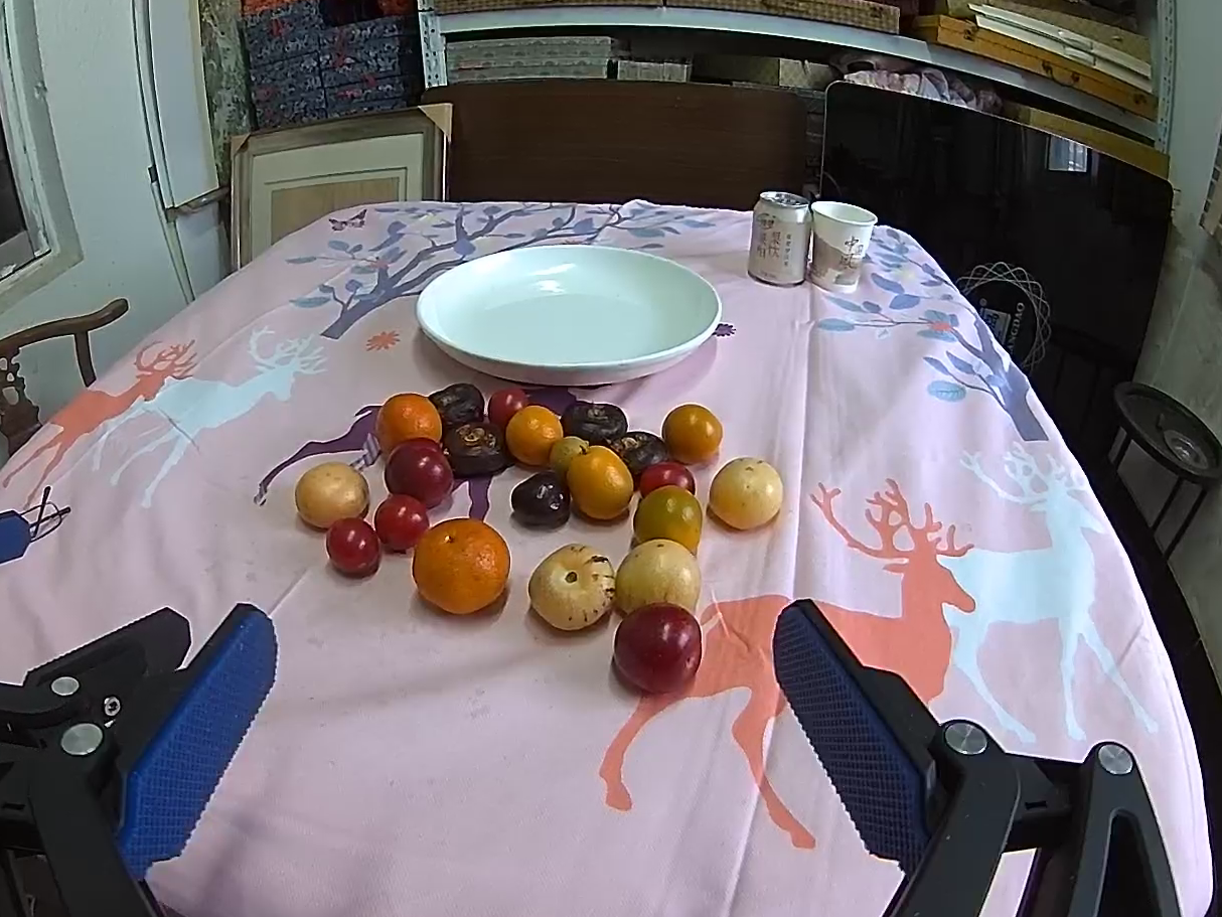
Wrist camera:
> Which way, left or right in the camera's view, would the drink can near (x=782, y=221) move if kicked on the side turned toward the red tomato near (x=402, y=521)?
Right
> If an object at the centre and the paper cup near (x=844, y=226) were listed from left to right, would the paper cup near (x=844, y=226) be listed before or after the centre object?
After
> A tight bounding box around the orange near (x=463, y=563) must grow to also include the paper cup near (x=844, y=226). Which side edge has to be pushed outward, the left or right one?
Right
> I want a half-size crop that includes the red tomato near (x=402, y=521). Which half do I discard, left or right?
Right
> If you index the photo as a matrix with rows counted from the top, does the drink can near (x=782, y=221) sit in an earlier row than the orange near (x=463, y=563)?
Yes
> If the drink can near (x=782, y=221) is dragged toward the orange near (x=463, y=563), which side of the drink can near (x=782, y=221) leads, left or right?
Left
